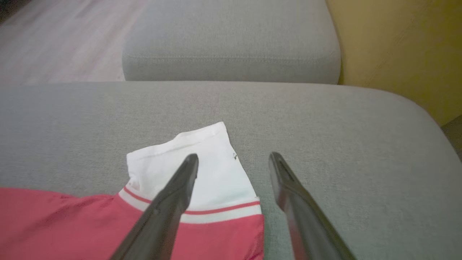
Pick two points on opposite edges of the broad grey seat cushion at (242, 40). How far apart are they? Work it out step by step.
Real span ≈ 51.6 cm
Endpoints: (126, 38), (337, 42)
Span in the image = √((337 − 126)² + (42 − 38)²) = 211 px
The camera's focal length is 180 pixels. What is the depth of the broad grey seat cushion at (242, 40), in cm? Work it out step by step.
Depth = focal length × real span ÷ span in the image = 180 × 51.6 ÷ 211 = 44.0 cm
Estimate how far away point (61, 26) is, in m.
1.264
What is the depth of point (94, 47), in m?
1.072
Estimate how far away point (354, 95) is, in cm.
27.6
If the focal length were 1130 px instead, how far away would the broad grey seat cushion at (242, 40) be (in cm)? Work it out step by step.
Depth = focal length × real span ÷ span in the image = 1130 × 51.6 ÷ 211 = 276.3 cm
